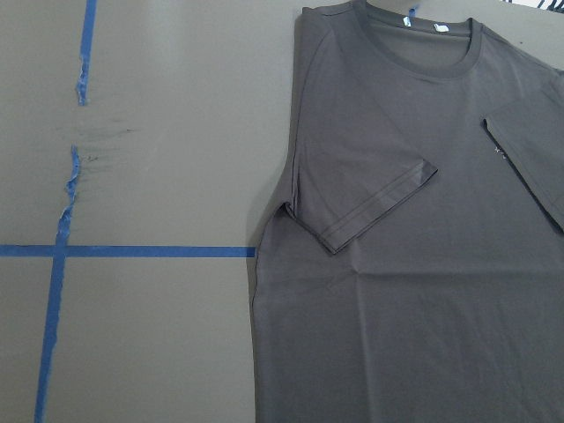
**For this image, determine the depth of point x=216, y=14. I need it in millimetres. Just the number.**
474

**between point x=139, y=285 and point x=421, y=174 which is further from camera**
point x=421, y=174

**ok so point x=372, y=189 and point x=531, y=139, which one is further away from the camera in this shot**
point x=531, y=139

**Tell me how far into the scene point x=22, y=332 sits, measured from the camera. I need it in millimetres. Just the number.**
321

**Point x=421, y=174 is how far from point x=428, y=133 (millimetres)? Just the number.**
60

